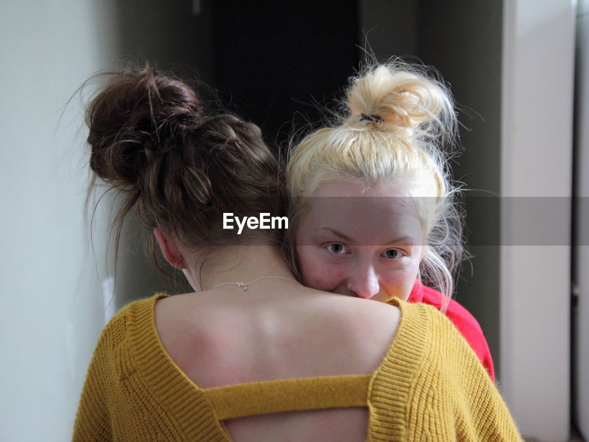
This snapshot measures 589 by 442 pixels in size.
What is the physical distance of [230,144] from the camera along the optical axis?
2.54 feet

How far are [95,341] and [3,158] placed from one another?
0.49m

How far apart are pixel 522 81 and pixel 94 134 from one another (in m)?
0.87

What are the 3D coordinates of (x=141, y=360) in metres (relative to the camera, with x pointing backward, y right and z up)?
(-0.61, -0.17, -0.16)

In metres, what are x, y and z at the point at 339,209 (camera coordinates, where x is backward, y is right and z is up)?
(-0.81, 0.07, 0.02)

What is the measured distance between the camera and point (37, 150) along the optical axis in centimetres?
94

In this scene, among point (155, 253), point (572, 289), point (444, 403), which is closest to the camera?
point (444, 403)

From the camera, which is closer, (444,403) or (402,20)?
(444,403)

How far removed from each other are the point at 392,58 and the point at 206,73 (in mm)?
458

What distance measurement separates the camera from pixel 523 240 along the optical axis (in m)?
1.17

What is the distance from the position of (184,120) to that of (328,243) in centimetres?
29

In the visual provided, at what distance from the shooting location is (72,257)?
1.07 metres

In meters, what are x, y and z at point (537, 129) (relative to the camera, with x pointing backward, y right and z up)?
(-1.14, 0.53, 0.20)

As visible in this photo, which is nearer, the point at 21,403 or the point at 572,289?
the point at 21,403

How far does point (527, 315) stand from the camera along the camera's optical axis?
3.92 ft

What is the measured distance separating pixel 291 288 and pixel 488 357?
0.55 metres

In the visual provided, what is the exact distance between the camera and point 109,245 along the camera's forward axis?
1.19m

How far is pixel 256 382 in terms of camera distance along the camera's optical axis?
566 mm

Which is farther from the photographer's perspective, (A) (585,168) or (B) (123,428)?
(A) (585,168)

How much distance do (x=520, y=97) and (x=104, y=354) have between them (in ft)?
3.16

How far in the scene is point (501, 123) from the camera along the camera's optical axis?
1171 mm

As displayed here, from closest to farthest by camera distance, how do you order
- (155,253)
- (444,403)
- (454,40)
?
(444,403) → (155,253) → (454,40)

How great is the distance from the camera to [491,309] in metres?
1.32
